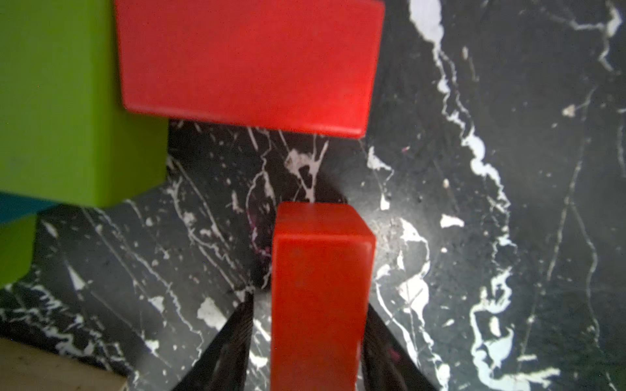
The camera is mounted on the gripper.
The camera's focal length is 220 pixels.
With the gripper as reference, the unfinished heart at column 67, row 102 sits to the left.
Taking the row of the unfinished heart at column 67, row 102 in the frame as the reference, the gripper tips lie below it.
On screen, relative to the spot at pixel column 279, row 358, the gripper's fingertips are higher.
